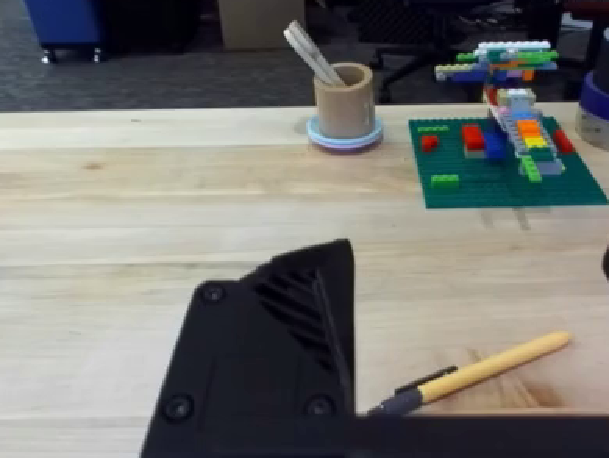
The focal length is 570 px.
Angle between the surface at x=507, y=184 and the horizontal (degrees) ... 6
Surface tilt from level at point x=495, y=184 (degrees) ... 4
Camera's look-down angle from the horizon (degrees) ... 38
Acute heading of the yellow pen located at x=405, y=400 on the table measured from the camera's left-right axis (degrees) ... 19
